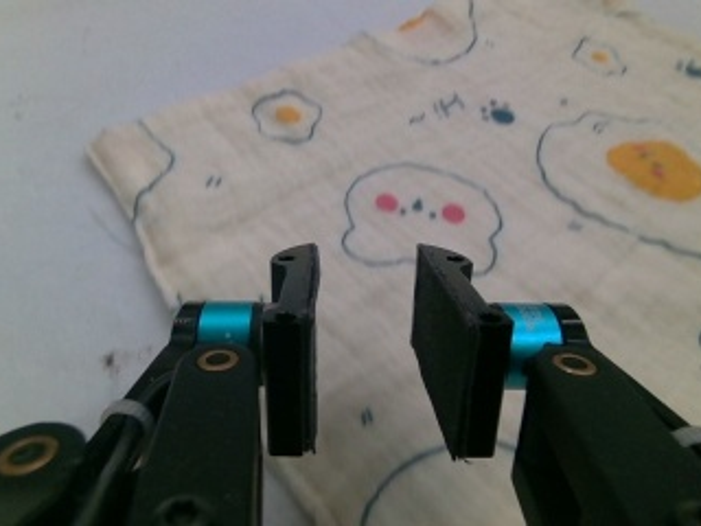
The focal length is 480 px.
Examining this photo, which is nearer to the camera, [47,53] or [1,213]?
[1,213]

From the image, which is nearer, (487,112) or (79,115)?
(79,115)

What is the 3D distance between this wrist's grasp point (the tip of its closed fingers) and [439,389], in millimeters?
33

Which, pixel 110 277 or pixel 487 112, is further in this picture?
pixel 487 112

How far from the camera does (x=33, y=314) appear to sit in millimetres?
125

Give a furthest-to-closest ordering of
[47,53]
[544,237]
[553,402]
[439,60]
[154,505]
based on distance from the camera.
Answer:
[439,60], [47,53], [544,237], [553,402], [154,505]

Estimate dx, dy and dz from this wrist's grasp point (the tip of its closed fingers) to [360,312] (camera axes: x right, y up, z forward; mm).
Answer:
(0, -7, 27)

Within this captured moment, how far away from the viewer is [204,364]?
0.07 m

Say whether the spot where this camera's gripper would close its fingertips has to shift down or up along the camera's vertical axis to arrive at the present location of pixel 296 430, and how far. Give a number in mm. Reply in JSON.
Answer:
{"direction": "down", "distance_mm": 20}

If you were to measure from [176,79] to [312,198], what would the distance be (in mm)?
86

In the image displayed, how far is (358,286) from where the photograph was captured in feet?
0.48

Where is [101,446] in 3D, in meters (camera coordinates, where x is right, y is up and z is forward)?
(-0.031, -0.023, 0.056)

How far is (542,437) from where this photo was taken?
70 mm

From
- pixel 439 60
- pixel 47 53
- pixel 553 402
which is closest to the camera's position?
pixel 553 402

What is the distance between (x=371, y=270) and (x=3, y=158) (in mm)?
132

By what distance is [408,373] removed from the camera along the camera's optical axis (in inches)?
5.20

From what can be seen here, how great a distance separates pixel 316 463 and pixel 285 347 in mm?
55

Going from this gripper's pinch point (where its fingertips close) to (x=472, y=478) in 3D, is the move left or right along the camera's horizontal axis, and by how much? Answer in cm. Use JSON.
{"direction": "right", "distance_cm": 2.7}

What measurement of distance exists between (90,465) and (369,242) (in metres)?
0.11

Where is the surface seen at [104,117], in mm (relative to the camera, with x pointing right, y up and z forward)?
(-94, 56, 175)

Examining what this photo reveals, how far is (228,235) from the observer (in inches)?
5.94

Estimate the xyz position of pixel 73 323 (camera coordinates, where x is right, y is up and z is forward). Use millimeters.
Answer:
(-76, -17, 125)

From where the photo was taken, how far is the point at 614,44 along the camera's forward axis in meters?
0.26

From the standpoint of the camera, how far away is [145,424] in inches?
2.49

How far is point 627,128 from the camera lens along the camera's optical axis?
0.22 m

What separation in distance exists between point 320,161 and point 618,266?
11.0cm

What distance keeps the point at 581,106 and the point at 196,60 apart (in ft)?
0.57
